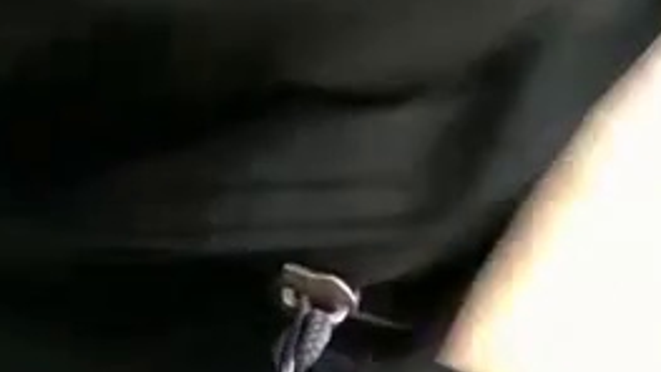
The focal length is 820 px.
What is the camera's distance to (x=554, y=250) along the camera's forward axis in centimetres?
30.4

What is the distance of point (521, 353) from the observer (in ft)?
0.902

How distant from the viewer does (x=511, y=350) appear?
0.273 meters

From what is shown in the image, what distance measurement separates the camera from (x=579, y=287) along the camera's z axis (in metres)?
0.301

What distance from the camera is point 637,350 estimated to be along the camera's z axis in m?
0.302

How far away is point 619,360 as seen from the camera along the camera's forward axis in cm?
29.5
